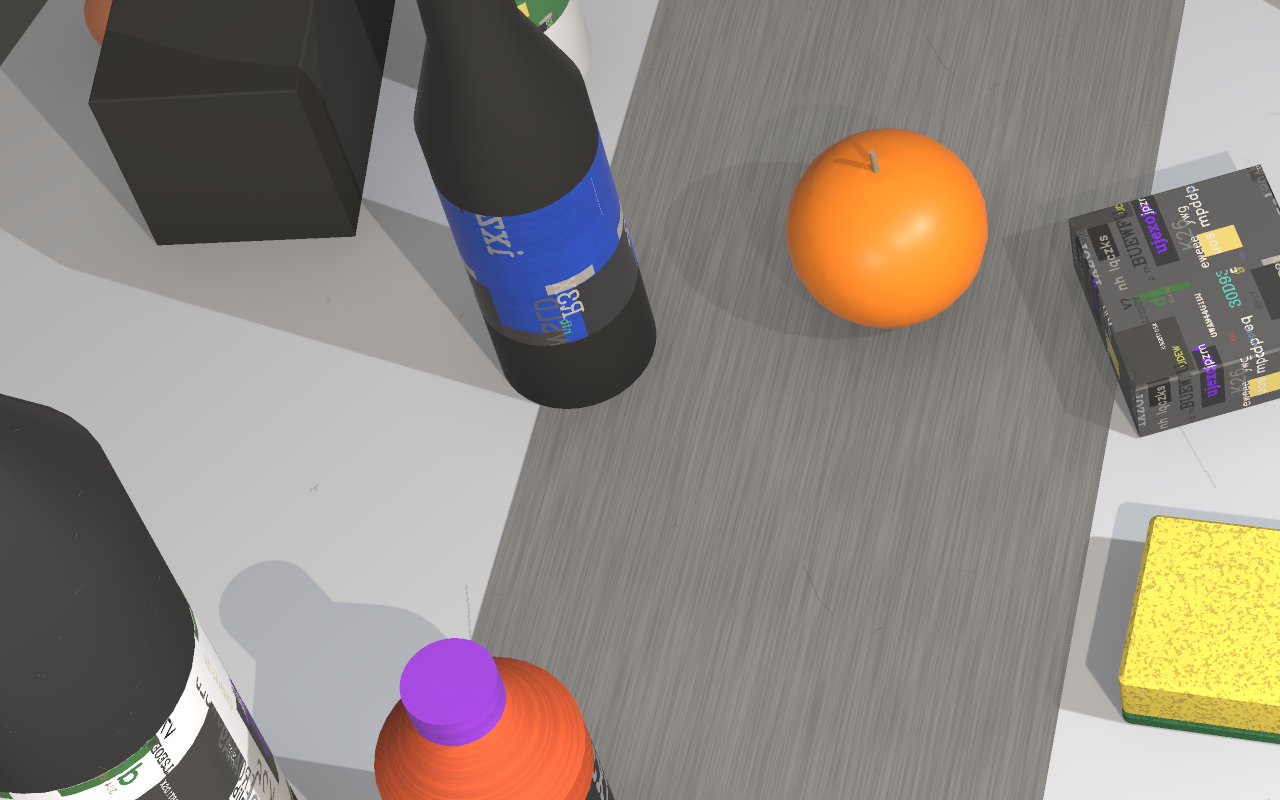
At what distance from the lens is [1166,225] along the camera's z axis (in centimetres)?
115.0

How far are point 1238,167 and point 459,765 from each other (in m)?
0.41

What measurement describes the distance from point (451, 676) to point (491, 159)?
0.646 ft

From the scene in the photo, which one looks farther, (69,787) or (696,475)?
(696,475)

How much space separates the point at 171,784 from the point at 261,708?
16.5 cm

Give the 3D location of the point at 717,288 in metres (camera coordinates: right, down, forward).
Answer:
(0.029, -0.042, 1.208)

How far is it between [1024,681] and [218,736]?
27.8 centimetres

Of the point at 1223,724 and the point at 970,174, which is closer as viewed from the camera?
the point at 1223,724

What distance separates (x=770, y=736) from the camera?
3.588 ft

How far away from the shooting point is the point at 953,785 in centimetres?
107.1

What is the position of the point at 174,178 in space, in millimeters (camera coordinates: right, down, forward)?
(-178, -85, 1234)

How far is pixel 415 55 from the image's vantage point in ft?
4.28

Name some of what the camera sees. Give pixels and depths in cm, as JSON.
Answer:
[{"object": "box", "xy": [1187, 297], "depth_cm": 113.1}]

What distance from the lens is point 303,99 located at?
119.3 cm

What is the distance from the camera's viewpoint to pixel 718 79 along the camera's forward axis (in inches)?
49.93

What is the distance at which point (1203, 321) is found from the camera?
1.12m

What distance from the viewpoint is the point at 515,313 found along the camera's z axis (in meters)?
1.14

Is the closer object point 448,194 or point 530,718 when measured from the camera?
point 530,718
